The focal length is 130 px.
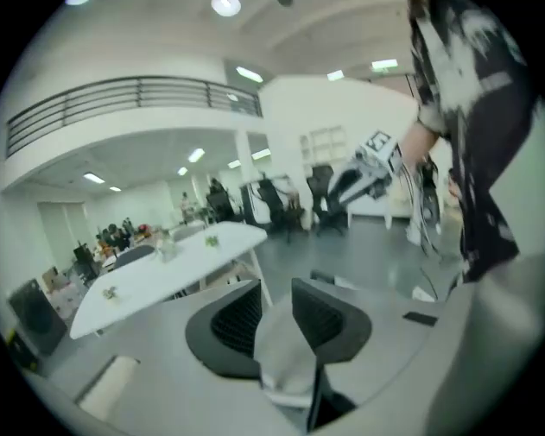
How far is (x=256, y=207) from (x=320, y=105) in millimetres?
2737

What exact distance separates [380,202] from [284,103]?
3.383 m

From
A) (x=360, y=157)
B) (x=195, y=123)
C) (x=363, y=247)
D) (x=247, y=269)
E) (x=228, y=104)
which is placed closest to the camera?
(x=360, y=157)

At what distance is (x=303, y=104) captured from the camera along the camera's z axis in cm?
249.9

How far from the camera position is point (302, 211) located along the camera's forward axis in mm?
2257

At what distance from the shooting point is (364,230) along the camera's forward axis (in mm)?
2065

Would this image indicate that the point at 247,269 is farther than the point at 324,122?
No

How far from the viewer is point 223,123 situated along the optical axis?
2587mm

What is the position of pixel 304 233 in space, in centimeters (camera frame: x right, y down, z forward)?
(62.4, 30.5, 249.4)

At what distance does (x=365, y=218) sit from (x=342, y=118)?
2.195 m

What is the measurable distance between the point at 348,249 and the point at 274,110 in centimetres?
393.1

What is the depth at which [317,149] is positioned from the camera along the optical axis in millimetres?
2689

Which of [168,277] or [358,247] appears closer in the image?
[168,277]

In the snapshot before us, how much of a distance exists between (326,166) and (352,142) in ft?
3.902

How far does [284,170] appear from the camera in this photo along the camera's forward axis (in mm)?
3543

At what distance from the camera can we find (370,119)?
5.818 ft

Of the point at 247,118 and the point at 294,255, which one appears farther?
the point at 247,118

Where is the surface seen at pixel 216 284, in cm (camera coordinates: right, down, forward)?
(-40.6, 48.2, 84.4)

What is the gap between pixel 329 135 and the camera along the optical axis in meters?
2.387

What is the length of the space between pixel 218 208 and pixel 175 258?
6.846 feet

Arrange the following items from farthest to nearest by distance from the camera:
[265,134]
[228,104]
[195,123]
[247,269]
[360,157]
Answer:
[265,134] > [228,104] > [195,123] > [247,269] > [360,157]

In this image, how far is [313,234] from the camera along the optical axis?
7.833 feet

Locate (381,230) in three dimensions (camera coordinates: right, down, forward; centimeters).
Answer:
(195.5, 22.2, 193.8)
